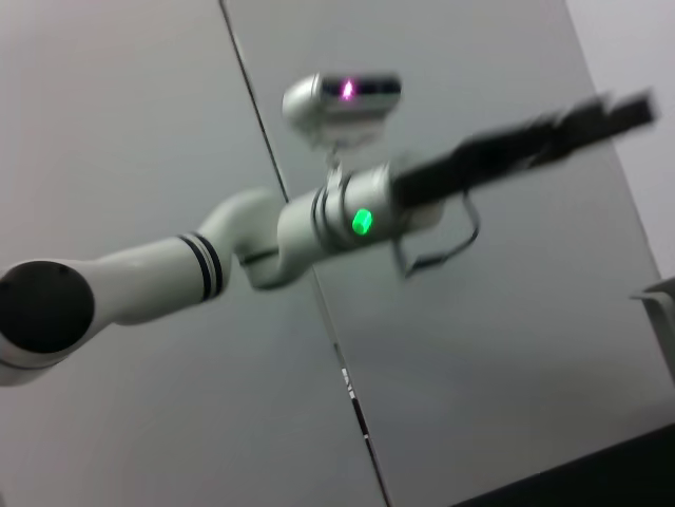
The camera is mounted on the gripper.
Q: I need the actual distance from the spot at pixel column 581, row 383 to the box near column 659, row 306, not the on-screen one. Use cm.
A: approx 29 cm
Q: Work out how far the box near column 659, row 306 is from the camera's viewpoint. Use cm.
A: The depth is 45 cm.
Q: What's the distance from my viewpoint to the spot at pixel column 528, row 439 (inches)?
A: Roughly 27 in.
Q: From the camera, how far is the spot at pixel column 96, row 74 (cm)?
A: Looks like 71 cm.
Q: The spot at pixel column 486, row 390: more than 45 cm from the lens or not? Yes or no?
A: Yes.
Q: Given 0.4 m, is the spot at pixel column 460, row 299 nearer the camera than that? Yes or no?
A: No.
